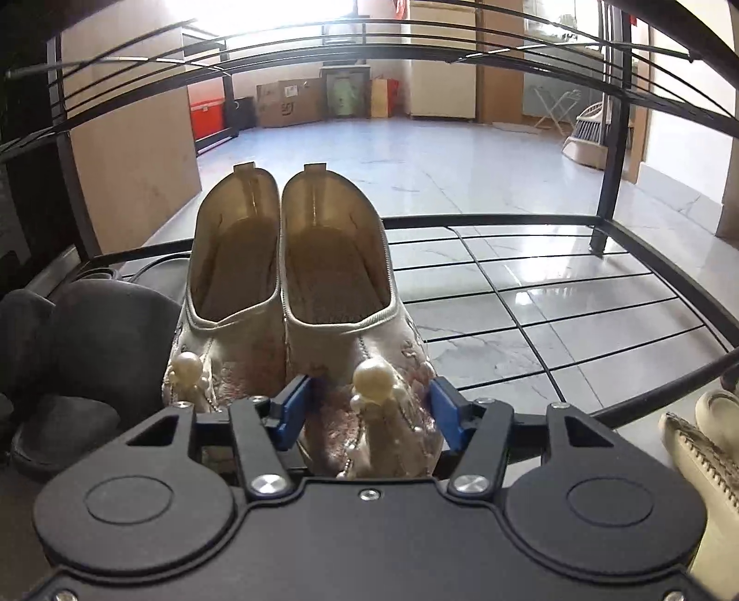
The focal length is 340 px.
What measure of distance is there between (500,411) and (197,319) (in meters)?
0.163

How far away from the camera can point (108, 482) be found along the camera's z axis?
0.045 m

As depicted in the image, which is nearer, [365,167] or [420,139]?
[365,167]

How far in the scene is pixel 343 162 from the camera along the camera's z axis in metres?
0.937

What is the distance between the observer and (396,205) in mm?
613

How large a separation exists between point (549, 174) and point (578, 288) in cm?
69.4

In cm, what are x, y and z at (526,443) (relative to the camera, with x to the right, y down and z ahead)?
(4.1, 3.7, 8.0)

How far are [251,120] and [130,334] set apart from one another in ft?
8.036

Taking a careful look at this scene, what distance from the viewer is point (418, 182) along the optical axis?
746 mm

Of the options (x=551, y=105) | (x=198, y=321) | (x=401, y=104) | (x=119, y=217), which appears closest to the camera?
(x=198, y=321)

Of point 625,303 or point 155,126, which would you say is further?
point 155,126

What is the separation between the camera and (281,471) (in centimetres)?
6.1

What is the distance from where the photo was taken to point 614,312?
1.064 ft

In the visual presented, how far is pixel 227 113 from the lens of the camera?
6.094ft

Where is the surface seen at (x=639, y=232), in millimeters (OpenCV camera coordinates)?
(559, -151, 546)

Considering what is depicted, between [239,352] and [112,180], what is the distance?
487 millimetres

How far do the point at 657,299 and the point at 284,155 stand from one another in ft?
3.742

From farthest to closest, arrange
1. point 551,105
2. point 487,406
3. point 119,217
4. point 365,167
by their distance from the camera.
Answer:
point 551,105 > point 365,167 > point 119,217 > point 487,406

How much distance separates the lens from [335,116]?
2.241 m

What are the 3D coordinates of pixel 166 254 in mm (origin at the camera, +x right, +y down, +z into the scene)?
(-244, -61, 360)

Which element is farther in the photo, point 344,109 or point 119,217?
point 344,109

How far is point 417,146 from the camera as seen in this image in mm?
1147

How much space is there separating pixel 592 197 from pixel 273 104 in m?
2.008
